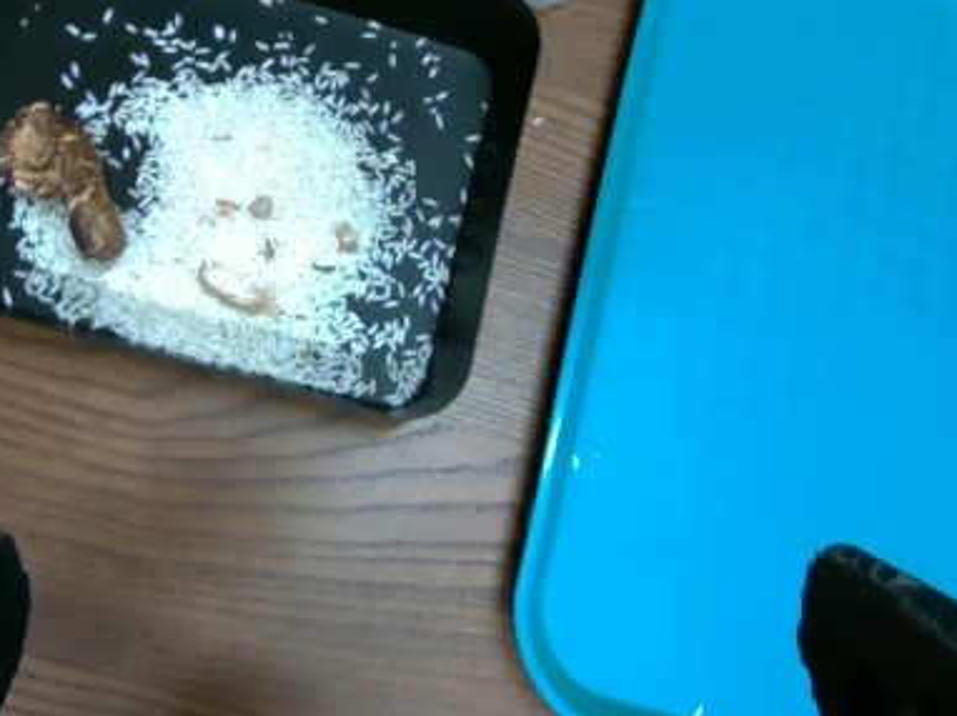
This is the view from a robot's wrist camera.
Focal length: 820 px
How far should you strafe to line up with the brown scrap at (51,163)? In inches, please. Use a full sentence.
Laterally, the brown scrap at (51,163) lies away from the gripper tips by 5.3 inches left.
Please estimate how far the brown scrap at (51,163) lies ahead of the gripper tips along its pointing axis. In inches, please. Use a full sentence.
The gripper's remaining advance to be level with the brown scrap at (51,163) is 8.6 inches.
